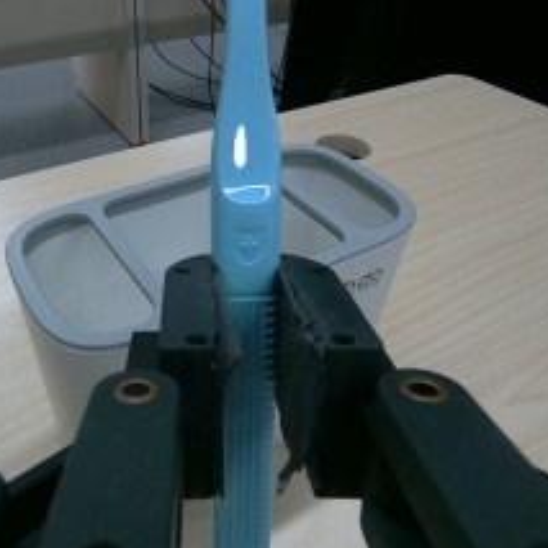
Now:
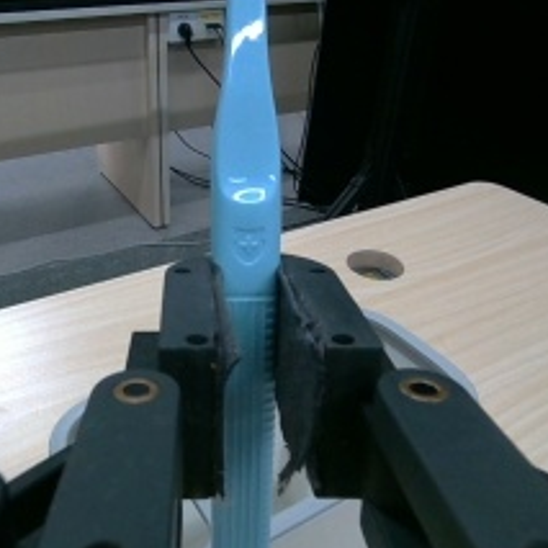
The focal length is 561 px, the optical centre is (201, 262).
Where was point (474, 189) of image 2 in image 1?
[447, 80]
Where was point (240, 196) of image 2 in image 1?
moved
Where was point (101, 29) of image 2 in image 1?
out of view
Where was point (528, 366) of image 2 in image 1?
[481, 233]
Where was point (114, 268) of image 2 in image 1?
hidden
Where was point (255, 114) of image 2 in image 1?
moved
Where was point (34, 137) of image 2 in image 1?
[5, 48]
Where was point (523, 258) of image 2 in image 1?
[488, 142]
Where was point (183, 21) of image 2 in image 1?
out of view
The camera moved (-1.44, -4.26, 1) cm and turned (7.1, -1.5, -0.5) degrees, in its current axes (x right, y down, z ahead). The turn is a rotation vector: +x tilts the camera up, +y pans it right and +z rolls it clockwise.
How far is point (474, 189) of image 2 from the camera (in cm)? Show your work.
Same point in image 1: (447, 80)
Lens distortion: small
Corrected for the turn = (447, 80) rotated by (-7.1, 1.5, 0.5) degrees = (458, 155)
Disparity in y = 155 - 189 = -34 px
Pixels from centre = 155 - 262 = -107 px
Depth = (focal length * move down - pixels from centre * move ahead) / disparity = (561 * (-4.26) - (-107) * 1) / (-34) = (-2389.86 - (-107)) / (-34) = -2282.86 / (-34) = 67.1 cm
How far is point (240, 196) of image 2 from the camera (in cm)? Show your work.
Same point in image 1: it moved, so can't triangulate
Depth: about 9.2 cm
